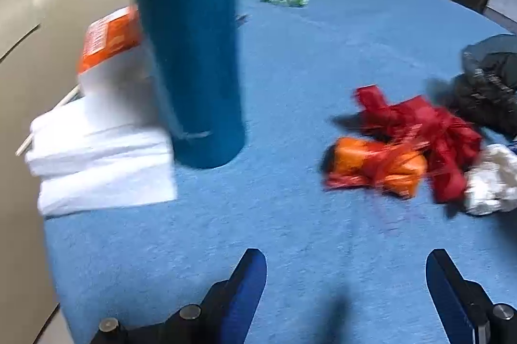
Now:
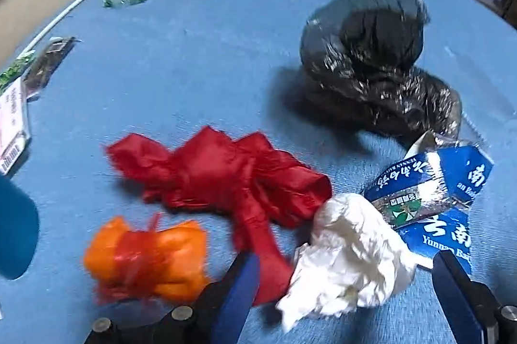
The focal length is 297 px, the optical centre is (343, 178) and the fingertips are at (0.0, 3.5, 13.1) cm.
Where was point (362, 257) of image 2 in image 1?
[509, 172]
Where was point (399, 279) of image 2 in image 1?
out of view
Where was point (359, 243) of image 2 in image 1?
[509, 164]
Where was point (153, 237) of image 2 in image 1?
[390, 147]
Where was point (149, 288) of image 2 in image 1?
[382, 177]
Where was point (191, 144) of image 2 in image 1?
[412, 102]
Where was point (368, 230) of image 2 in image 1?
[514, 157]
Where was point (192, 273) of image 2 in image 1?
[417, 170]
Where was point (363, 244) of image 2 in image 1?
[511, 165]
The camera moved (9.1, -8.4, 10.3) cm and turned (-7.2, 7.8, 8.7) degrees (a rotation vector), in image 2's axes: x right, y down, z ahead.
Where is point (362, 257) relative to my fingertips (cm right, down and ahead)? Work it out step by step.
In image 1: (509, 172)
Lens distortion: large, but it mostly cancels out here
Corrected for the turn = (509, 172) rotated by (7.2, -7.8, -8.7) degrees = (456, 115)
Shift in y = 115 - 257 = -142 px
Pixels from centre = 115 - 178 = -63 px
Depth = (focal length * move down - pixels from centre * move ahead) / shift = (297 * (-8.4) - (-63) * 10.3) / (-142) = (-2494.8 - (-648.9)) / (-142) = -1845.9 / (-142) = 13.0 cm
Right of the camera: about 0.9 cm
Down from the camera: about 3.6 cm
Offset = (right, down, depth) - fingertips = (0.9, 3.6, 13.0) - (0.0, 3.5, 13.1) = (0.9, 0.1, -0.1) cm
Between the fingers? yes
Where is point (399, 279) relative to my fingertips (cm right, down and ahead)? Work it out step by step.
In image 1: out of view, so can't triangulate
Depth: about 13.1 cm
Right of the camera: about 2.6 cm
Down from the camera: about 4.7 cm
Offset = (right, down, depth) - fingertips = (2.6, 4.7, 13.1) - (0.0, 3.5, 13.1) = (2.6, 1.2, 0.0) cm
Between the fingers? maybe
